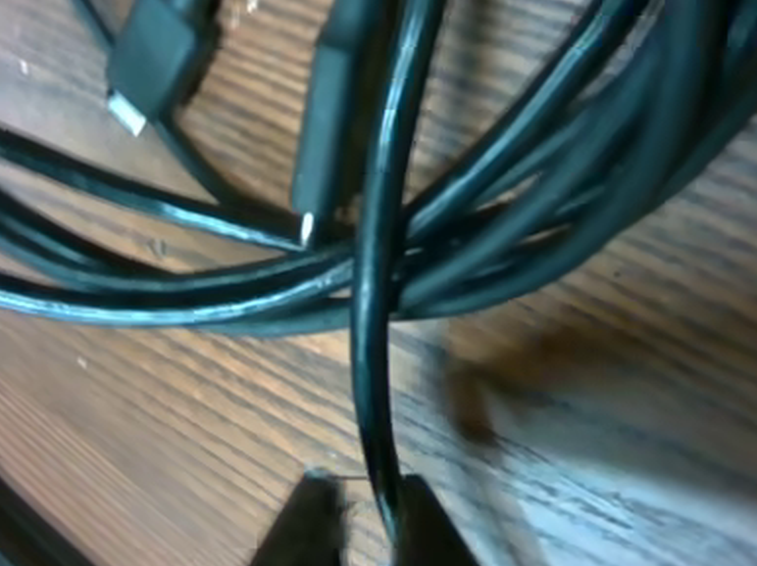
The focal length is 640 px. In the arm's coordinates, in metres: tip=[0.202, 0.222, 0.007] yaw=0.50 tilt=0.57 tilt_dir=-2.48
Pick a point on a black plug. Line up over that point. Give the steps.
Black plug: at (171, 32)
Going straight down, the gripper lands at: (433, 431)
Offset right in the image ~ -0.045 m
Offset up in the image ~ 0.061 m
Image right, in the arm's axes = (cos(yaw), sin(yaw)) = (cos(0.50), sin(0.50)) = (0.878, 0.479)
Image up, in the arm's axes = (-sin(yaw), cos(yaw)) = (-0.479, 0.878)
Move = offset right * image right + offset up * image up = -0.045 * (0.878, 0.479) + 0.061 * (-0.479, 0.878) = (-0.069, 0.032) m
New position = tip + move = (0.202, 0.222) + (-0.069, 0.032) = (0.133, 0.254) m
Length of the move = sqrt((-0.069)**2 + 0.032**2) = 0.076 m
Lined up before moving (within 0.02 m)? 0.076 >= 0.02, so no
